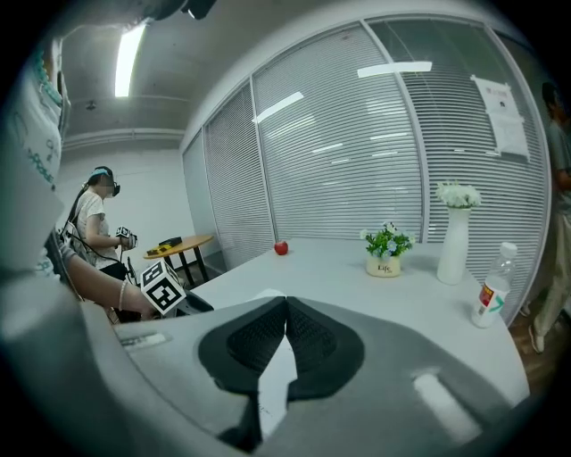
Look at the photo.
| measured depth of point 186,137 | 1950 mm |
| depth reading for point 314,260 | 643 mm |
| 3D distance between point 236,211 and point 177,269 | 2253 mm |
